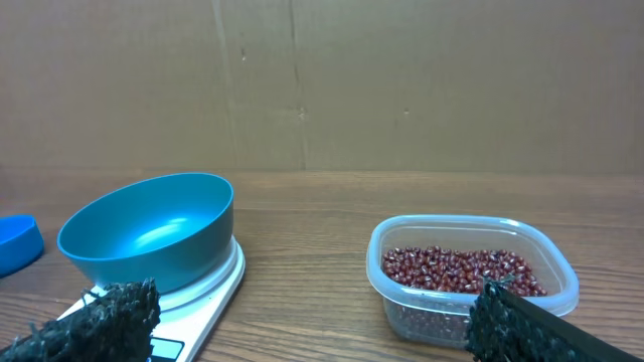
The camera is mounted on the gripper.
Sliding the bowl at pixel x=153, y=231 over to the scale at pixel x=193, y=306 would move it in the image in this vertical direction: down.
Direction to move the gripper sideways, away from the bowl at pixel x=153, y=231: right.
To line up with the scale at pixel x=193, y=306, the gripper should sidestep left.
